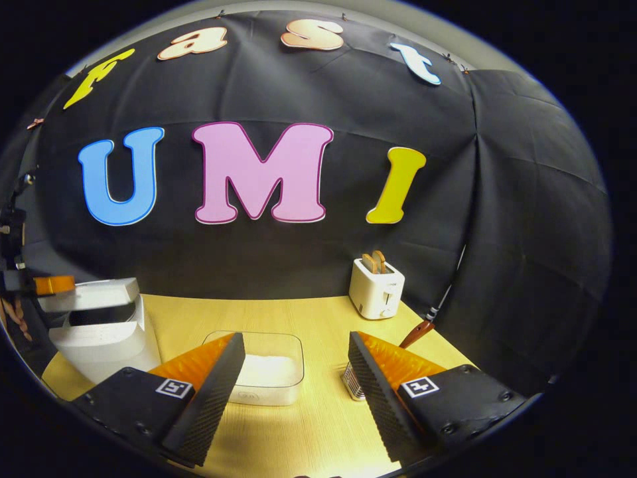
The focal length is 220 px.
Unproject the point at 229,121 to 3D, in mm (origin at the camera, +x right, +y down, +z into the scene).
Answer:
(-210, -339, 423)

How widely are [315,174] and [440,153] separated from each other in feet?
1.68

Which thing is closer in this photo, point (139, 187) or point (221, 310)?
point (139, 187)

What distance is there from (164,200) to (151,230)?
12.0 cm

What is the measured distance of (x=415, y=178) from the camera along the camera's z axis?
0.67 meters

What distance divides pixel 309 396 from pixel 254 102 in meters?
0.79

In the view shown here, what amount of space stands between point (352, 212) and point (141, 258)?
0.70 m

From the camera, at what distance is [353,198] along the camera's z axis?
0.63 m

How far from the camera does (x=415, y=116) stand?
559 millimetres

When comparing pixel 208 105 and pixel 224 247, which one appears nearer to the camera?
pixel 208 105

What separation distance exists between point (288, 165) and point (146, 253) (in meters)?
0.53

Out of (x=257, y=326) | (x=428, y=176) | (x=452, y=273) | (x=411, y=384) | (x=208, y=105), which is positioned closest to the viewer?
(x=411, y=384)

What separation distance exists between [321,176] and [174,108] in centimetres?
46.0

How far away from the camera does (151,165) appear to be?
0.40 m

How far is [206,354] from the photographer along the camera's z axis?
0.315 feet

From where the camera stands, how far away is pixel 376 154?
0.58 m

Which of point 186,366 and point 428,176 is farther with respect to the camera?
point 428,176

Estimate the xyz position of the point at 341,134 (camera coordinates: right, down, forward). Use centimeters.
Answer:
(7.2, -32.8, 52.5)

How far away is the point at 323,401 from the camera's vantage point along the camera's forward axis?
1.047 ft

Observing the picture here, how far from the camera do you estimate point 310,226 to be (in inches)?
24.46

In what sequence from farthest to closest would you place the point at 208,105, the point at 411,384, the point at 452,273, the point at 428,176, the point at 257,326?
the point at 452,273 > the point at 428,176 > the point at 257,326 > the point at 208,105 > the point at 411,384

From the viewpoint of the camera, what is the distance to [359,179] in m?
0.61

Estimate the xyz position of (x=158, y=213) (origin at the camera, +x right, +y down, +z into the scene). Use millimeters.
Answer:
(-441, -87, 467)
